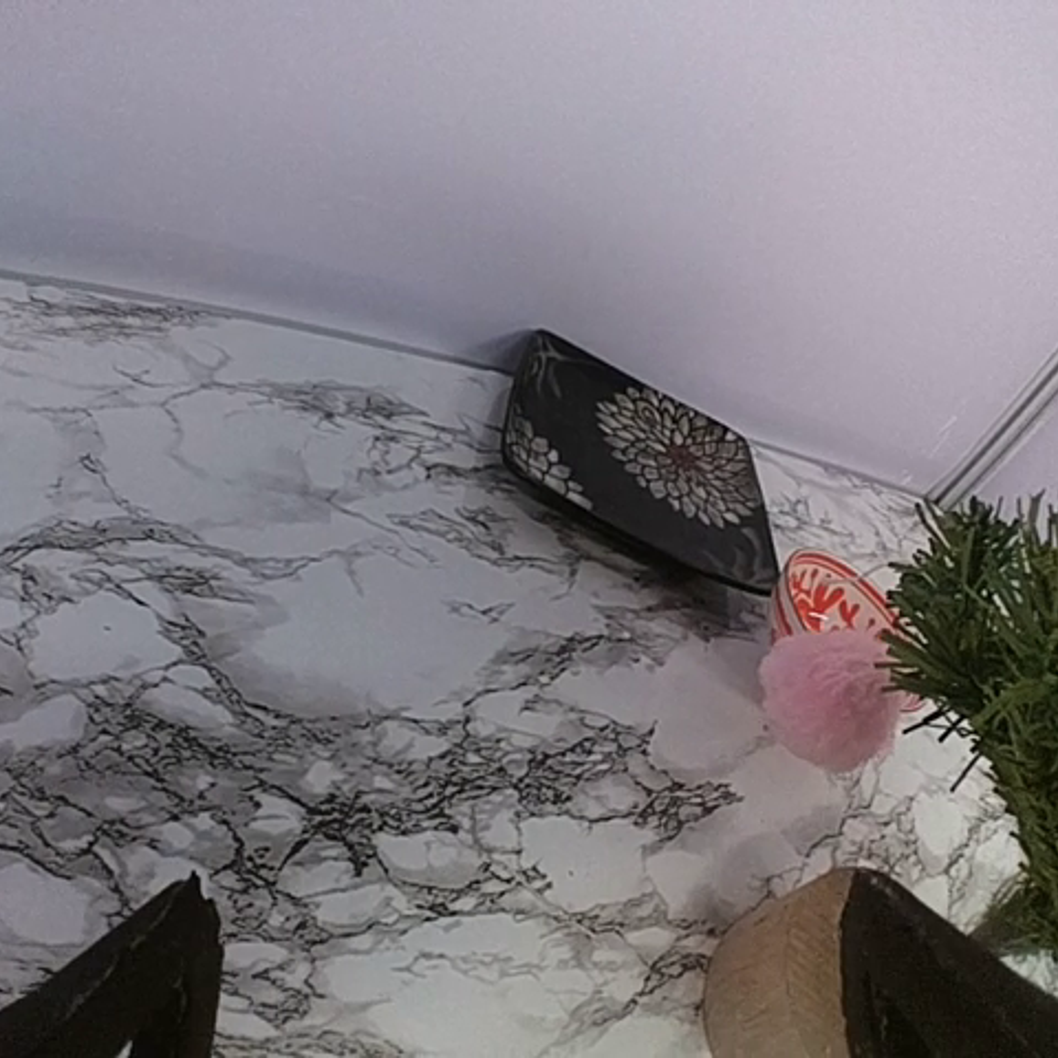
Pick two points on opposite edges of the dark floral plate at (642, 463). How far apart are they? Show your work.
True size ~ 19.4 cm
Edges: (512, 396), (769, 533)
Apparent size = sqrt((769 - 512)**2 + (533 - 396)**2) = 291 px
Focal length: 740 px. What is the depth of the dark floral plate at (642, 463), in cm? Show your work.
Depth = focal length * true size / apparent size = 740 * 19.4 / 291 = 49.3 cm
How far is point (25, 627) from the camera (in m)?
0.23
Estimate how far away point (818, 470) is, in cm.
67.7
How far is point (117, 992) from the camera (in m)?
0.07
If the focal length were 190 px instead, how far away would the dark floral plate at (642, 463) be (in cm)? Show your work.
Depth = focal length * true size / apparent size = 190 * 19.4 / 291 = 12.7 cm
